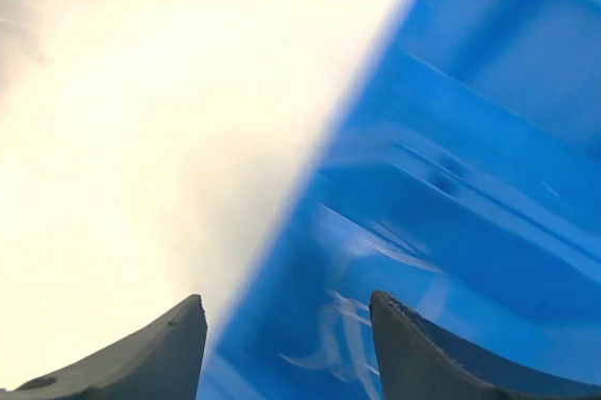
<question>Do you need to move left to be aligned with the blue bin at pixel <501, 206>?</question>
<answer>Nope.</answer>
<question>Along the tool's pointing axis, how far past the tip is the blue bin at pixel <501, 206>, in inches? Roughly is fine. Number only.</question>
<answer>3</answer>
